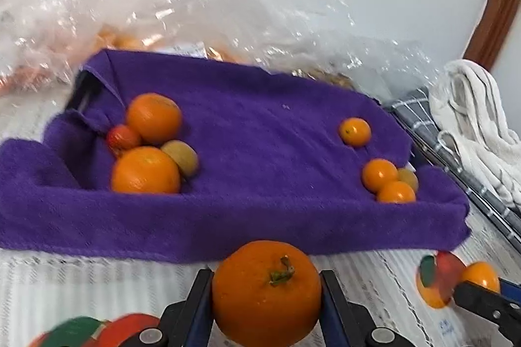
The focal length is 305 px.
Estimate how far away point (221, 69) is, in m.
0.292
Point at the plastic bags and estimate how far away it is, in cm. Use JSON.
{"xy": [192, 21], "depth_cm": 29.0}
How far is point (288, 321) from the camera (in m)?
0.094
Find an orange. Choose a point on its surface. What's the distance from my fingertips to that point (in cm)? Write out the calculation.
Where the fingertips would meet: at (265, 280), depth ≈ 13.1 cm
Orange: at (267, 295), depth ≈ 9.5 cm
Ahead = object depth - fingertip depth = 9.5 - 13.1 = -3.6 cm
Right of the fingertips ≈ 0.1 cm
Down from the fingertips ≈ -0.4 cm
Straight-line distance = √(ahead² + right² + down²) = √((-3.6)² + 0.1² + (-0.4)²) = 3.6 cm
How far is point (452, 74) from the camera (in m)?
0.397
